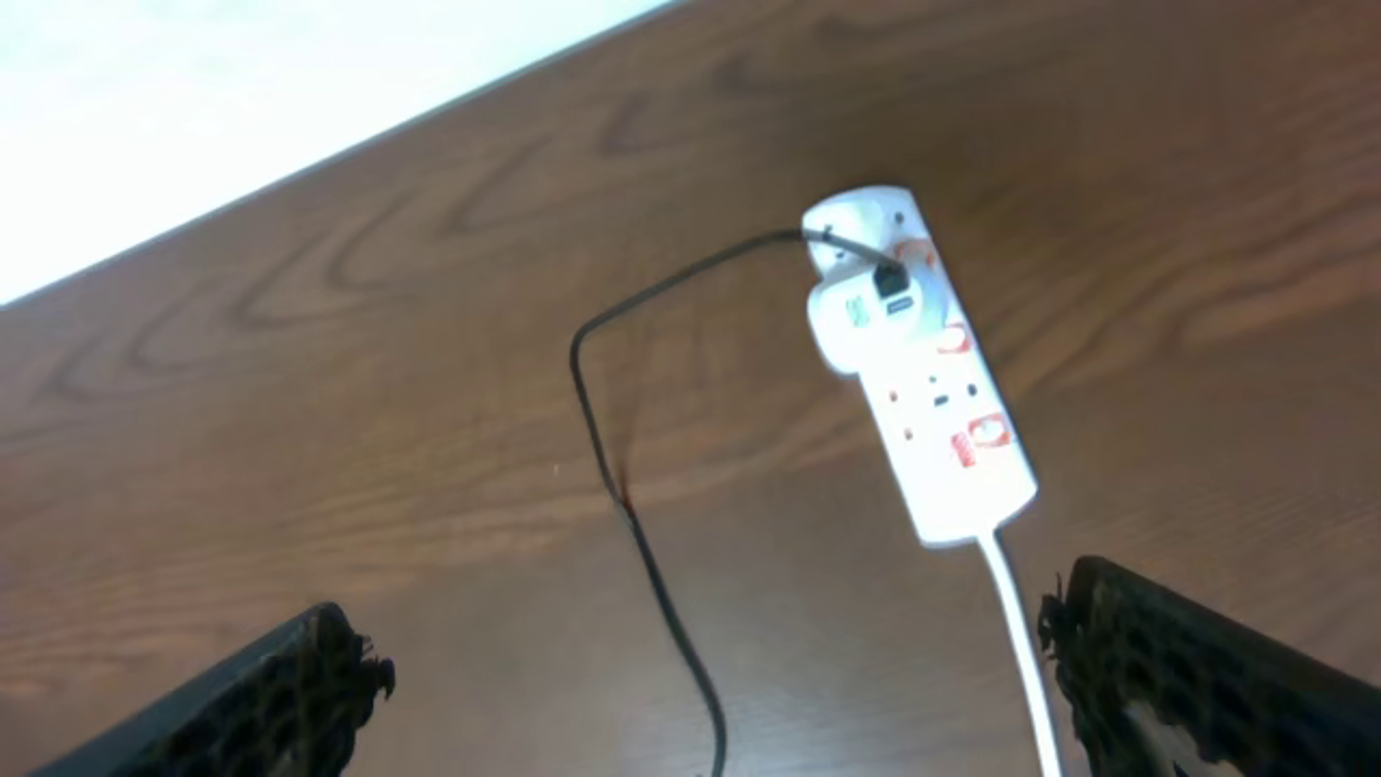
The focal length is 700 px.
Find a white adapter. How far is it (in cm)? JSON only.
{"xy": [890, 322], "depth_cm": 36.4}
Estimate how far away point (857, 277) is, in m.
0.373
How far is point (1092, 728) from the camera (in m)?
0.087
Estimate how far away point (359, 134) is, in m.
0.559
